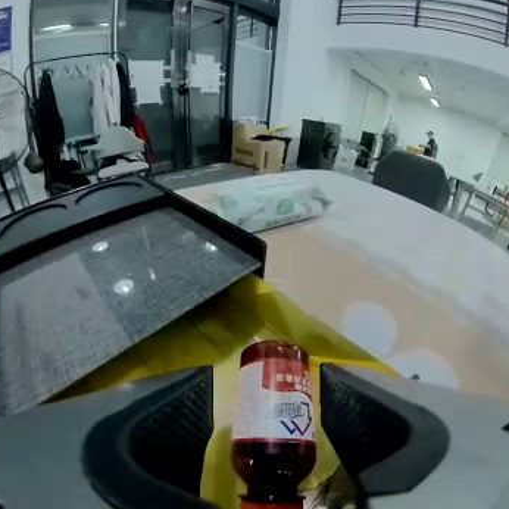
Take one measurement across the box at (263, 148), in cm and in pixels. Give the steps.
Physical size ≈ 85.2 cm
Edges: (232, 145), (284, 150)
Size in the image = √((284 − 232)² + (150 − 145)²) = 52 px
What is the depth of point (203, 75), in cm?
269.9
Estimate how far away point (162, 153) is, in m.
2.946
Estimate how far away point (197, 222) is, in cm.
23.2
